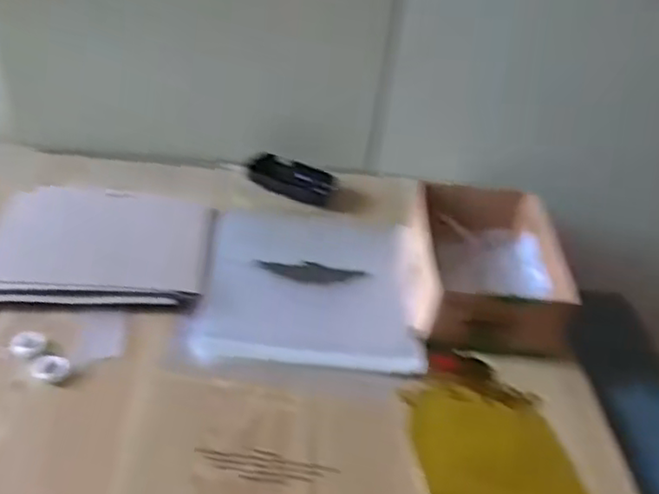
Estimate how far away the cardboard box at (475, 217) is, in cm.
65.1
